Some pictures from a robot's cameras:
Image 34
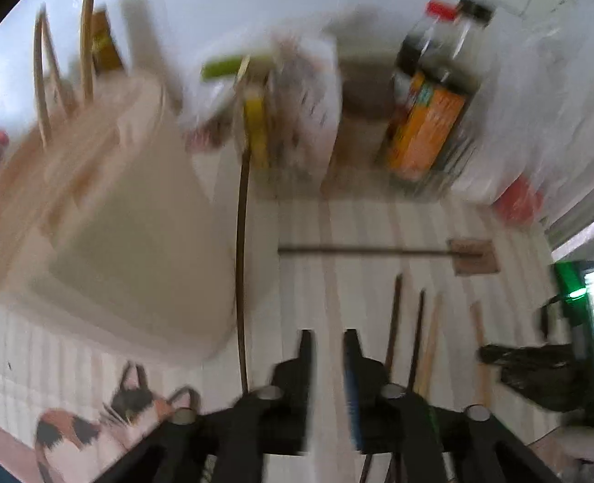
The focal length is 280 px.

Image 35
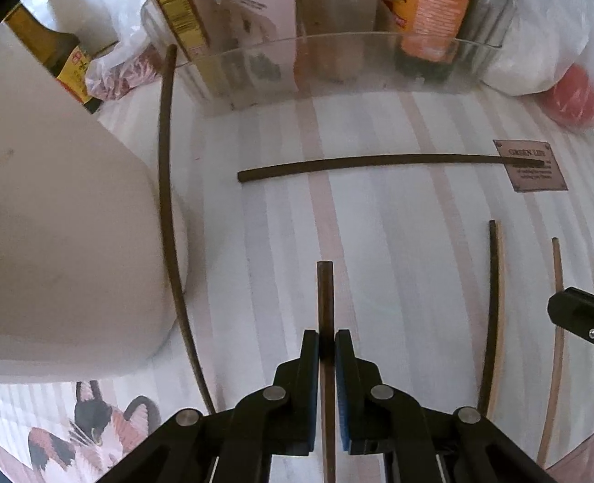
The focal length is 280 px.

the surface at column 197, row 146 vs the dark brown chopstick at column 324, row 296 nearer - the dark brown chopstick at column 324, row 296
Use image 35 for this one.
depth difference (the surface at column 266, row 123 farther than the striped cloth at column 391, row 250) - 3 cm
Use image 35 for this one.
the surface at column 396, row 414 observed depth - 6 cm
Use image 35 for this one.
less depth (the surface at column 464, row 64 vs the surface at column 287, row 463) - the surface at column 287, row 463
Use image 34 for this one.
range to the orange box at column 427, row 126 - 24 cm
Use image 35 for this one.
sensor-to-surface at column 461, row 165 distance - 20 cm
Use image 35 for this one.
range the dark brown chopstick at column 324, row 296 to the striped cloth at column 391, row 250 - 9 cm
